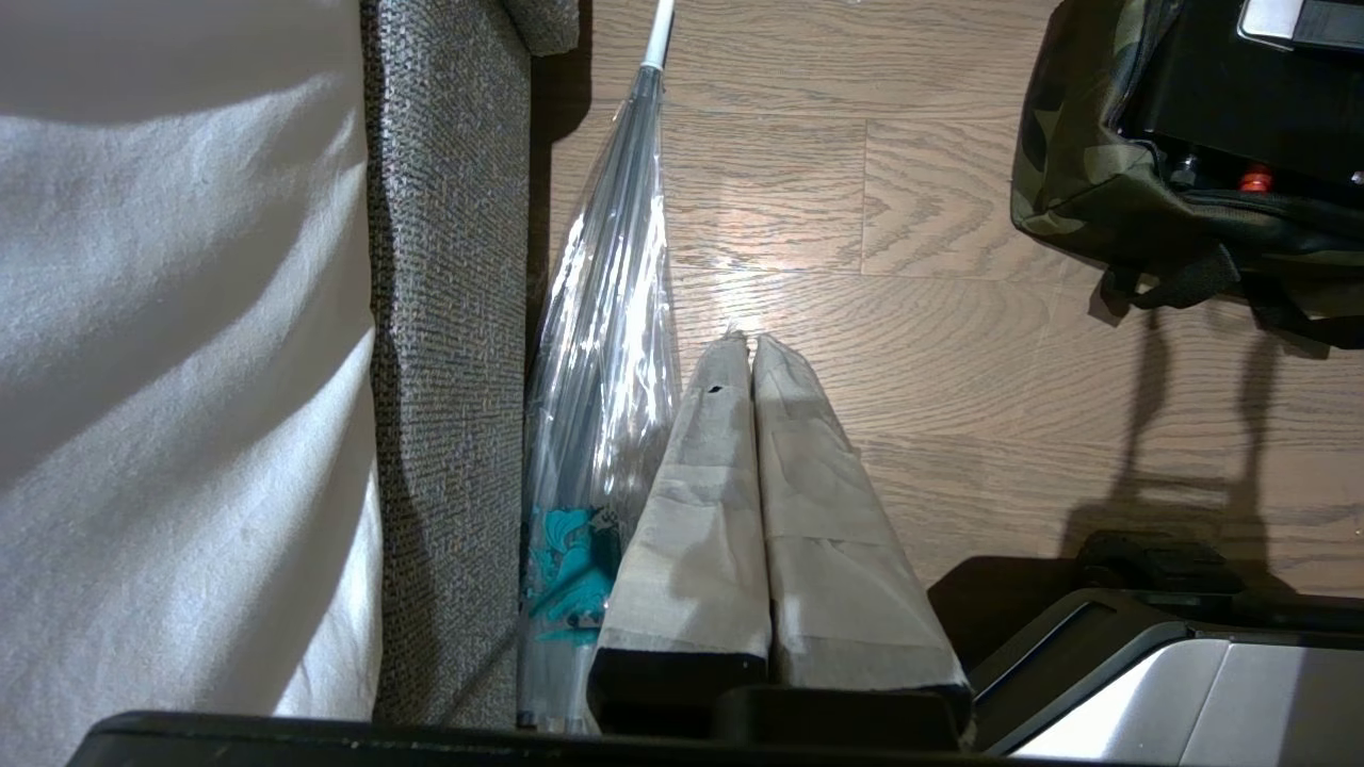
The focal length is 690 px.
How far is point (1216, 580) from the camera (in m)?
0.469
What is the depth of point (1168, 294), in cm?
49.7
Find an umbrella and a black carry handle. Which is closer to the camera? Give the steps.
Umbrella: pixel (603, 374), depth ~ 53.4 cm
Black carry handle: pixel (1210, 275), depth ~ 45.9 cm
Comparison: 45.9 < 53.4
Closer: black carry handle
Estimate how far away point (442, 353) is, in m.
0.317
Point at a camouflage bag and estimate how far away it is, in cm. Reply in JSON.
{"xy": [1243, 243], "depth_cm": 45.3}
